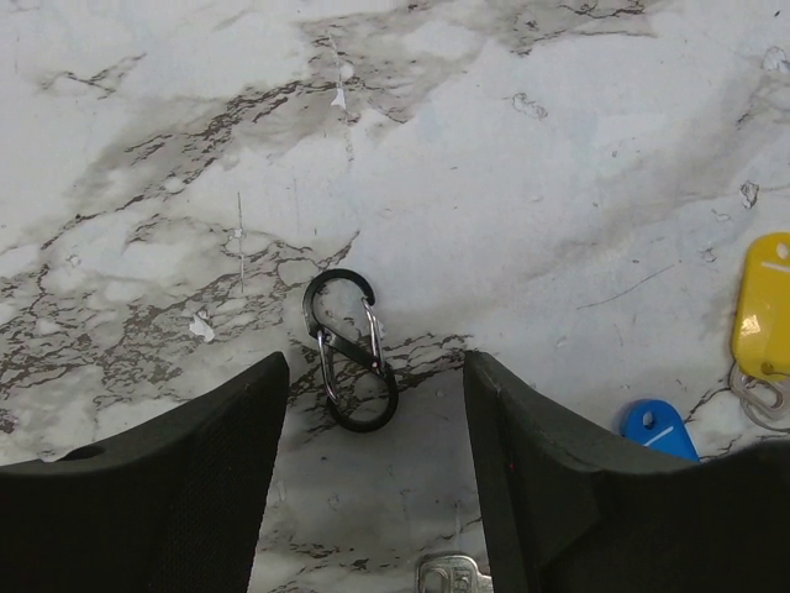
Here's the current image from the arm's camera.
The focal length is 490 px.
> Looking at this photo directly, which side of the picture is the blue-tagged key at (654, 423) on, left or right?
right
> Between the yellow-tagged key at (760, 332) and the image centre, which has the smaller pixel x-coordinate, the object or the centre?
the centre
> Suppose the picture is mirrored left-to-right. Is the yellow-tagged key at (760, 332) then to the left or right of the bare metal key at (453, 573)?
left
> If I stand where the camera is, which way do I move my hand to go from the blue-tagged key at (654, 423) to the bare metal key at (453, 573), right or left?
left
